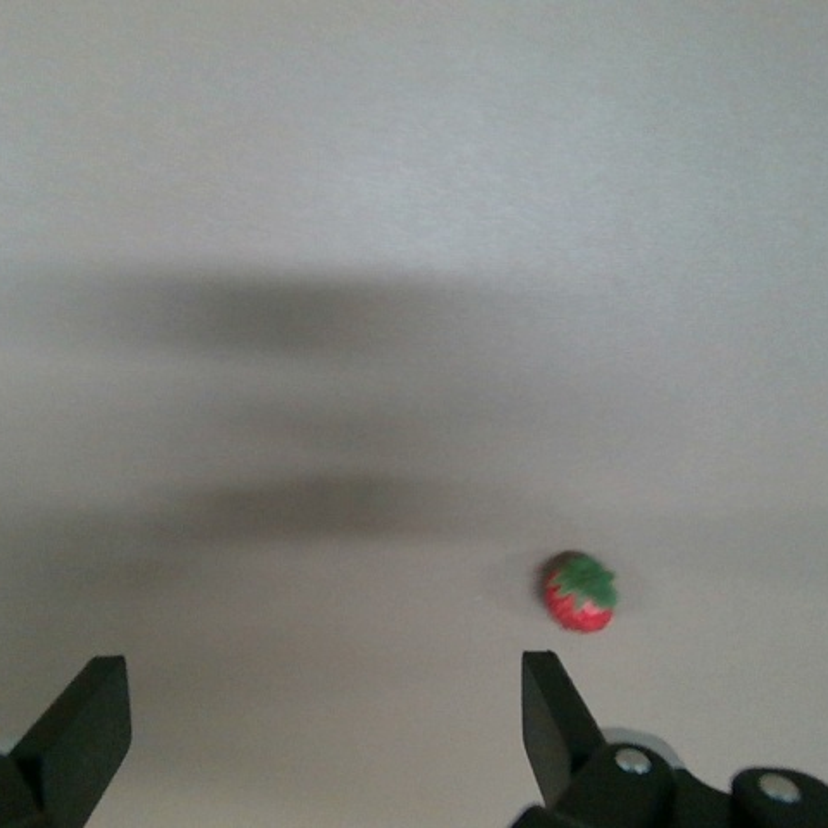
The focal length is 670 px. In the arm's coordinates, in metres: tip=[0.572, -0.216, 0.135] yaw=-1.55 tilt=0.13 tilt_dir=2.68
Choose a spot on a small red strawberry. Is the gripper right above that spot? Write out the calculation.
Small red strawberry: pixel (580, 594)
Spot straight below the gripper: (363, 476)
Error right in the image ≈ 0.095 m
Error up in the image ≈ -0.047 m
Image right, in the arm's axes = (cos(yaw), sin(yaw)) = (cos(-1.55), sin(-1.55)) = (0.021, -1.000)
Image up, in the arm's axes = (-sin(yaw), cos(yaw)) = (1.000, 0.021)
Move = error right × image right + error up × image up = 0.095 × (0.021, -1.000) + (-0.047) × (1.000, 0.021) = (-0.045, -0.096) m
New position = tip + move = (0.572, -0.216) + (-0.045, -0.096) = (0.527, -0.312) m
Length of the move = √((-0.045)² + (-0.096)²) = 0.106 m
Lined up (within 0.02 m)? 0.106 ≥ 0.02, so no
